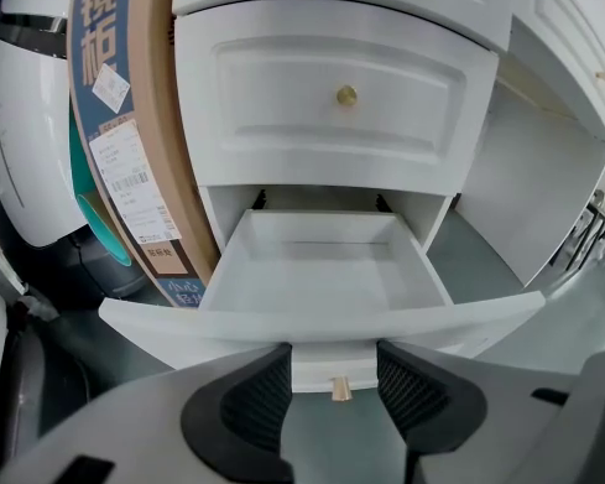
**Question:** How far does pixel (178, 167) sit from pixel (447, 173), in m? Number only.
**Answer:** 0.366

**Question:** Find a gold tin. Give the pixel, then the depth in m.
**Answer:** gold tin not found

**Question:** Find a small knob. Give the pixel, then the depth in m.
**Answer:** (338, 389), 0.122 m

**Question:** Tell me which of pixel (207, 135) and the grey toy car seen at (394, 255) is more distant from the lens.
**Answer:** not in this picture

